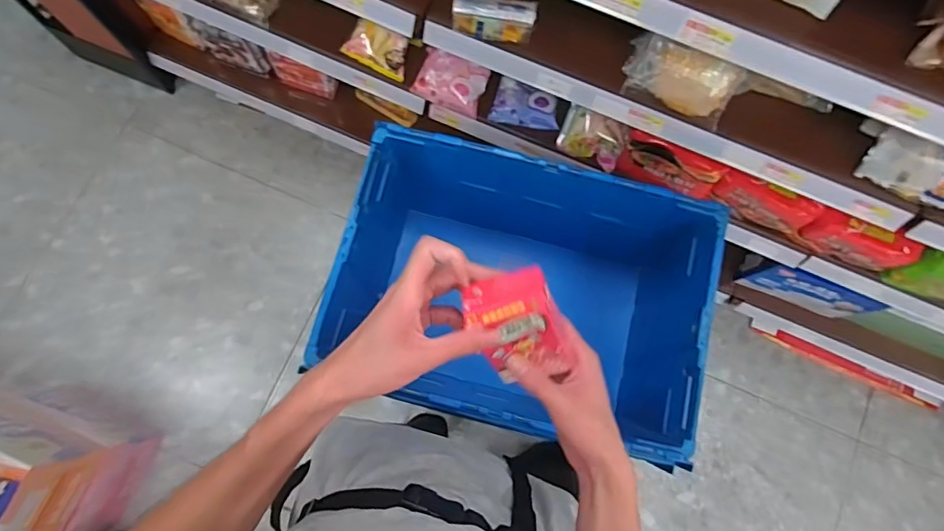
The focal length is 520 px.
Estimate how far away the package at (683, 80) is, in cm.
84.2
